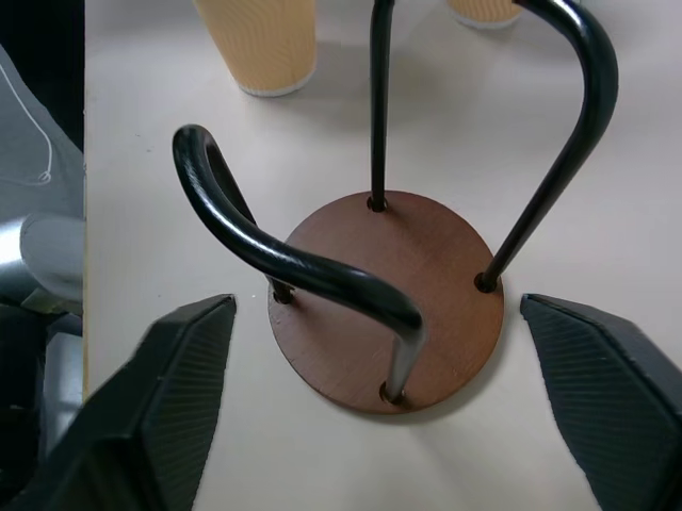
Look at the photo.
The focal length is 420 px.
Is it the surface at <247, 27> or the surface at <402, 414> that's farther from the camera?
the surface at <247, 27>
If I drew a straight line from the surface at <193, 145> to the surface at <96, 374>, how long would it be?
15.7 cm
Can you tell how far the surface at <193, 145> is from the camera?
8.2 cm
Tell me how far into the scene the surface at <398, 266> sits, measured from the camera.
19.5 cm
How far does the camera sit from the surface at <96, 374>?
19.1 cm
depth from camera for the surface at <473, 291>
18.7 cm
